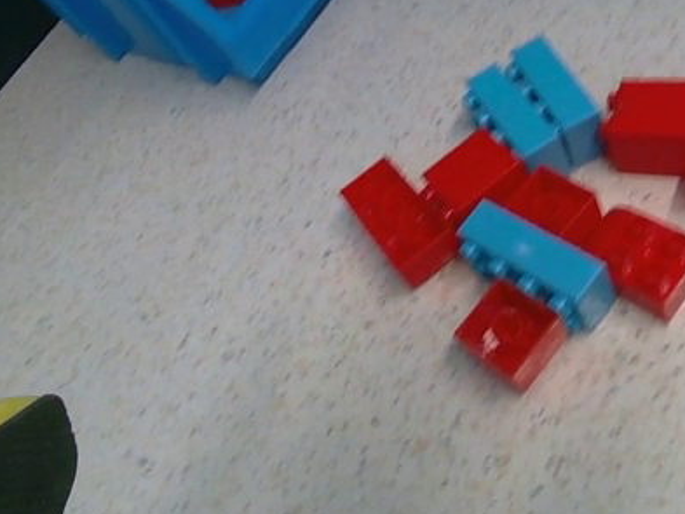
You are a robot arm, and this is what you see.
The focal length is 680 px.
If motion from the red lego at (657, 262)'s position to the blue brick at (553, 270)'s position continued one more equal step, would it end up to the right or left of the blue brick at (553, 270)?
Left.
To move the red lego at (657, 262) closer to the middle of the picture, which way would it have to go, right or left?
Left.
